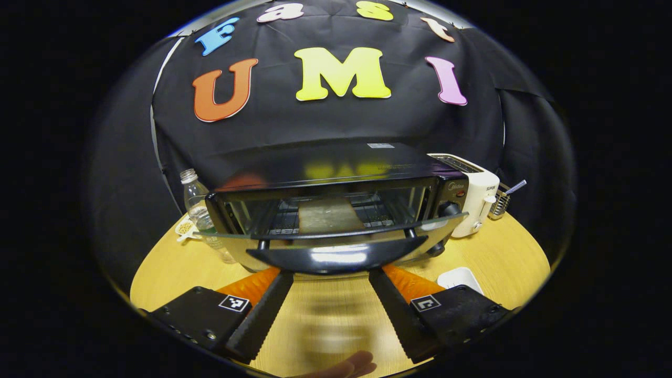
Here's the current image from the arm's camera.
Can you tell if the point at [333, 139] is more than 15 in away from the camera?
Yes.
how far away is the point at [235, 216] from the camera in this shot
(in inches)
7.3 in.
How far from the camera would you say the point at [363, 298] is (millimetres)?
About 205 mm.
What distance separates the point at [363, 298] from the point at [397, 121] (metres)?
roughly 0.594 m
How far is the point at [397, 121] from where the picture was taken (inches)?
About 20.4 in from the camera.
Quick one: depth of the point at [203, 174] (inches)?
I'd say 21.6 in.
